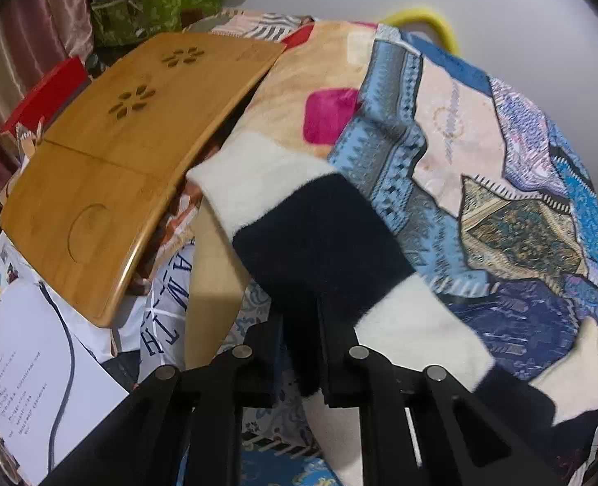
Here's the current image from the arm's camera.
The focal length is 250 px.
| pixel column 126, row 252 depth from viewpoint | 8.0 inches. |
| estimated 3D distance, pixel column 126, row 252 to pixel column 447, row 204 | 14.0 inches. |
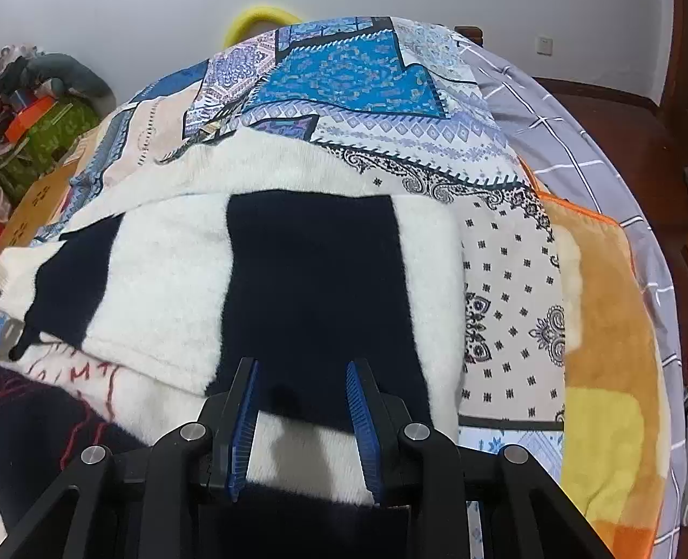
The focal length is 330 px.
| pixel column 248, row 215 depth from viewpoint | 7.8 inches. |
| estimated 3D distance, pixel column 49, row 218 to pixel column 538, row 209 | 35.0 inches. |
